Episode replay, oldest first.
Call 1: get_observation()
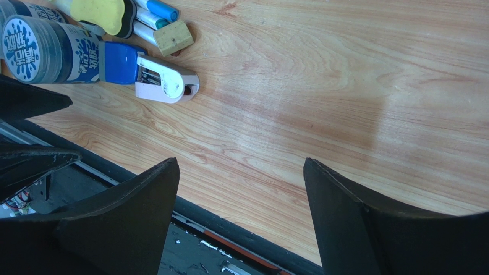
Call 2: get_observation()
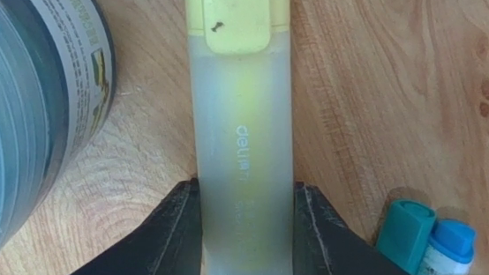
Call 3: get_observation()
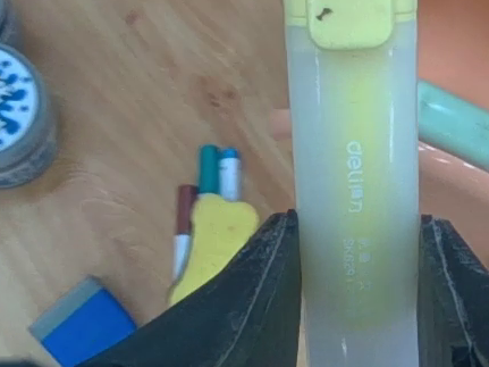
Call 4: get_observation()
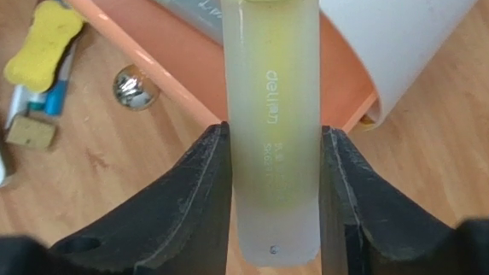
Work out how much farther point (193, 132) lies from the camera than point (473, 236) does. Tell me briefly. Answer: Just about 44.5 cm.
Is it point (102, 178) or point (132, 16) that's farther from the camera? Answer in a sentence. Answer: Point (102, 178) is more distant.
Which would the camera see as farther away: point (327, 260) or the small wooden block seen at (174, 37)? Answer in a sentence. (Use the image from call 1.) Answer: It would be the small wooden block seen at (174, 37).
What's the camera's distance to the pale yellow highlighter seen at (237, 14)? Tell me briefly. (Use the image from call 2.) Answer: Roughly 12.3 cm from the viewpoint.
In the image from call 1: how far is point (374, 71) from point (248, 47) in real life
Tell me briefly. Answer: Just about 10.4 cm.
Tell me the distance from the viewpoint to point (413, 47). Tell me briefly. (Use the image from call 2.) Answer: About 14.1 cm.
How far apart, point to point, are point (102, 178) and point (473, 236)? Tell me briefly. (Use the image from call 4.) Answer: Around 45.8 cm, point to point.
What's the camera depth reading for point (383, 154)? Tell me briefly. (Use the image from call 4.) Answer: 50.1 cm, roughly.
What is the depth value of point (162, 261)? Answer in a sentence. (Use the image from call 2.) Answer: The depth is 9.2 cm.
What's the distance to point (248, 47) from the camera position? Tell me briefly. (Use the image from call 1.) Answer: Estimated at 21.7 cm.
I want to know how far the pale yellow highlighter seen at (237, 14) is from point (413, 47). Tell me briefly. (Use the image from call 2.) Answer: approx 4.7 cm
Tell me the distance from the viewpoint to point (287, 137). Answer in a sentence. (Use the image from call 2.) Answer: It's 13.7 cm away.
